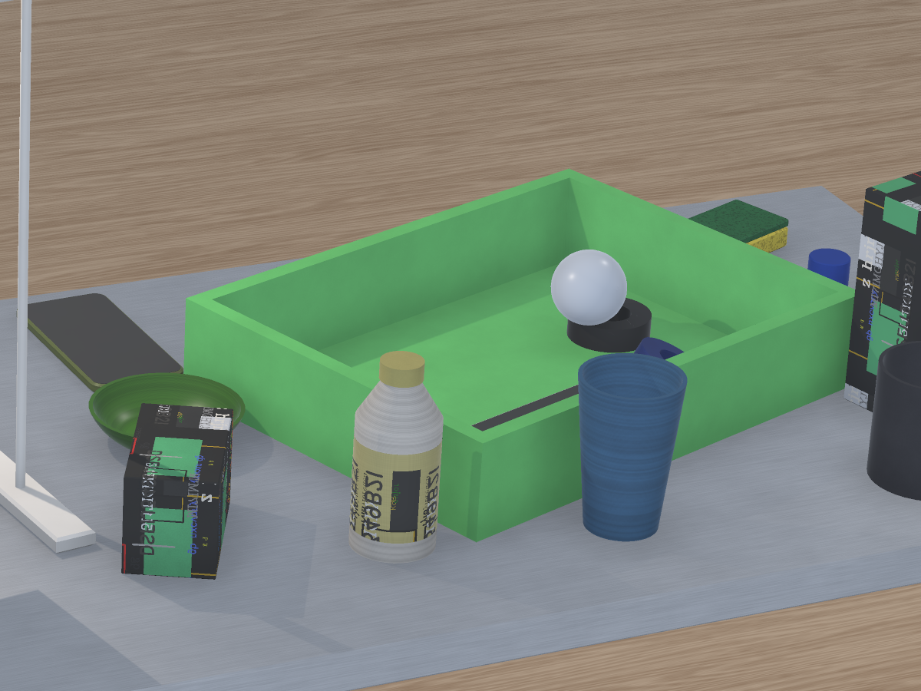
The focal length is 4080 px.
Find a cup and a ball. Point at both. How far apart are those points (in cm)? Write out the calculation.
Cup: pixel (627, 441), depth ≈ 274.8 cm
Ball: pixel (589, 287), depth ≈ 302.1 cm
Gap in the image plane ≈ 10.9 cm
Depth gap = 302.1 − 274.8 = 27.3 cm
Total distance = √(gap in the image plane² + depth gap²) = √(10.9² + 27.3²) = 29.4 cm
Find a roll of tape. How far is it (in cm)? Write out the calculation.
Position in the image: (615, 330)
Opposite edges: (576, 344), (651, 316)
Span in pixels = √((651 − 576)² + (344 − 316)²) = 80 px
Actual span ≈ 6.1 cm
Distance = focal length × actual span / span in pixels = 4080 × 6.1 / 80 = 311.1 cm
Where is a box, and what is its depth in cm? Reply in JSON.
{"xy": [176, 491], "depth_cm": 267.8}
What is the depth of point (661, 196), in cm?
513.8
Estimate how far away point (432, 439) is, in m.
2.713
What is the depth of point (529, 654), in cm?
269.2
